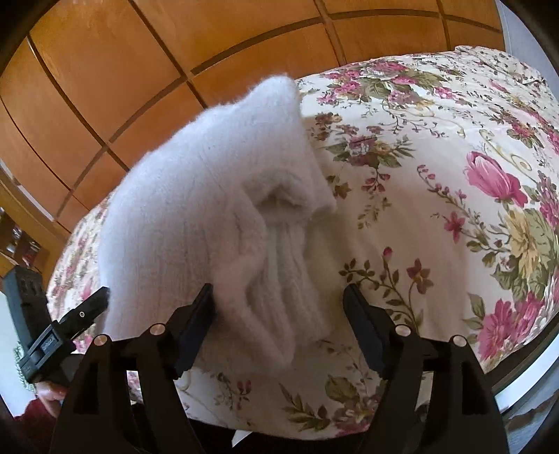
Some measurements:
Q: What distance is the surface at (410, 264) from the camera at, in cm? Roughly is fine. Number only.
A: 11
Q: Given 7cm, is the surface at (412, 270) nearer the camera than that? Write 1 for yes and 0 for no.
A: 0
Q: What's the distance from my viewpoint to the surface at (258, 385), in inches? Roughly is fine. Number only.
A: 5
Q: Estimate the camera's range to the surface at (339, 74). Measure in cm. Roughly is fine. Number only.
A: 32
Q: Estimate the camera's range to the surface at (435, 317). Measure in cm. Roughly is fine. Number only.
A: 9
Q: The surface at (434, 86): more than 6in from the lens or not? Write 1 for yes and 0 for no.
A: 1
